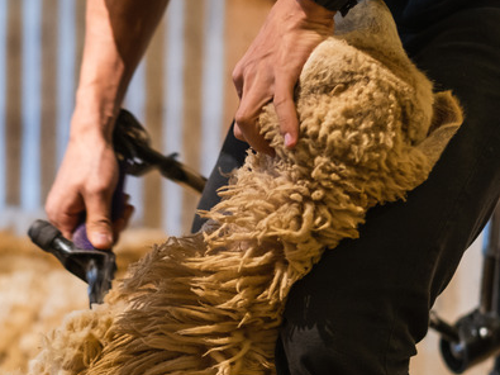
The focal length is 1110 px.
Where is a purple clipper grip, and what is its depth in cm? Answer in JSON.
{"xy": [115, 213], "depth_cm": 140.1}
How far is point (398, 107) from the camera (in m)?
1.075
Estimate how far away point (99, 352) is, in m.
1.159
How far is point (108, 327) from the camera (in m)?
1.159
